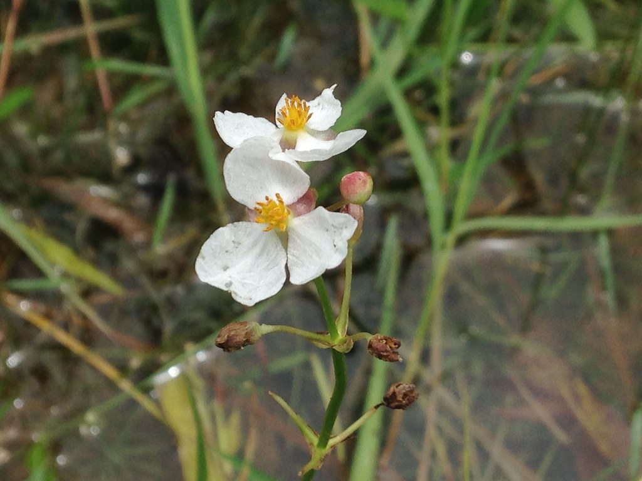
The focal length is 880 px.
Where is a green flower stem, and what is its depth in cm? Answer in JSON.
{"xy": [335, 398], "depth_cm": 14.8}
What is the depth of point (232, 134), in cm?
15.6
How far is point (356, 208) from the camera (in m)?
0.151
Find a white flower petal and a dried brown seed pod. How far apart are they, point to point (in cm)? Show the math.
White flower petal: pixel (243, 262), depth ≈ 15.3 cm
Dried brown seed pod: pixel (237, 336), depth ≈ 14.1 cm
Gap in the image plane ≈ 1.2 cm
Depth gap = 15.3 - 14.1 = 1.2 cm
Straight-line distance = sqrt(gap in the image plane^2 + depth gap^2) = sqrt(1.2^2 + 1.2^2) = 1.7 cm
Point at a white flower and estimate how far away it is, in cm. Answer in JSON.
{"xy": [270, 229], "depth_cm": 15.5}
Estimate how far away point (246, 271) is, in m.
0.152
